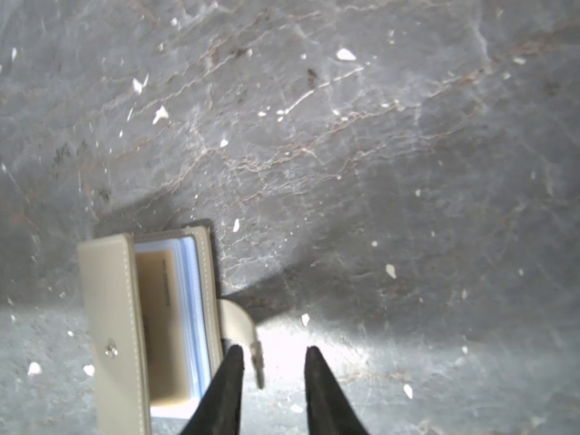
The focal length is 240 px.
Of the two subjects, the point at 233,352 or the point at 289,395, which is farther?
the point at 289,395

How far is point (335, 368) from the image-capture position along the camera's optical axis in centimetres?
13.1

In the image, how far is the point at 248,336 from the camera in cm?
13.8

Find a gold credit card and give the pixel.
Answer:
(158, 320)

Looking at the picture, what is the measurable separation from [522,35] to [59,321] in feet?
1.01

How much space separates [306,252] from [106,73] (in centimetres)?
16.7

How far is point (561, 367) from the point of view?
114 millimetres

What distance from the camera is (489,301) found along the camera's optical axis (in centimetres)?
11.8

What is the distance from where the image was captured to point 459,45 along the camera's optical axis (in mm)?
118

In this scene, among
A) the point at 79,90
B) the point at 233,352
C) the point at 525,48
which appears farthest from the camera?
the point at 79,90

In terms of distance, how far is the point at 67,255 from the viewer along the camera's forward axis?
0.16 metres

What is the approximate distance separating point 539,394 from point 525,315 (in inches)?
1.31

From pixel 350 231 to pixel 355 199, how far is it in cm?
1.5

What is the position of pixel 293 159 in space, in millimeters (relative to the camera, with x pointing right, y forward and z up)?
(2, 132, 29)

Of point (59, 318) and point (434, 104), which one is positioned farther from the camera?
point (59, 318)

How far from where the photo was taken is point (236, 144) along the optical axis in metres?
0.14

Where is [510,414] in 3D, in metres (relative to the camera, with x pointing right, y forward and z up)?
(0.102, 0.118, -0.085)

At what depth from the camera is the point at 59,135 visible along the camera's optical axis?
0.527 feet
